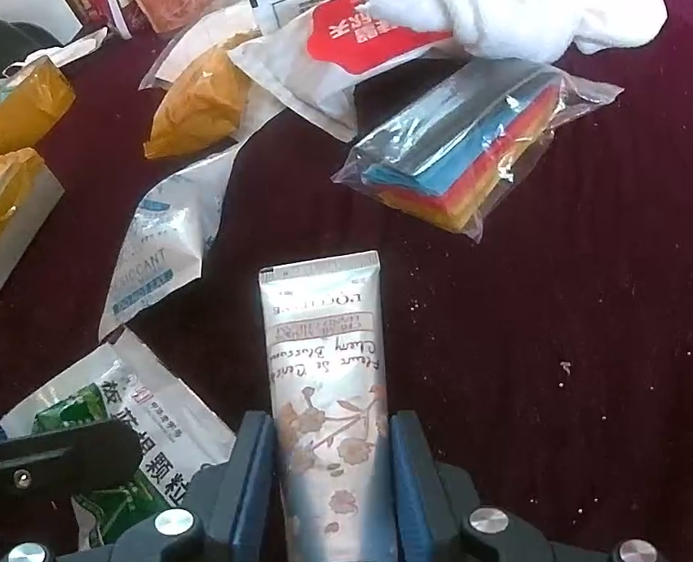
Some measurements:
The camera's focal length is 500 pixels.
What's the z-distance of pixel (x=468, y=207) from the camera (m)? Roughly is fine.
0.15 meters
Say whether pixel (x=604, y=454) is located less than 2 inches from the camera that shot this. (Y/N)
N
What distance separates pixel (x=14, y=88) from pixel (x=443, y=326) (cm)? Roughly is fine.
40 centimeters
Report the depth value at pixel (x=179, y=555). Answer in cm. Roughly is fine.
7 centimeters
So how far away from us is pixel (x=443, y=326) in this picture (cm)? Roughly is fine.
14 centimeters
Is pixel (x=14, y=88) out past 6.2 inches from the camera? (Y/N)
Y
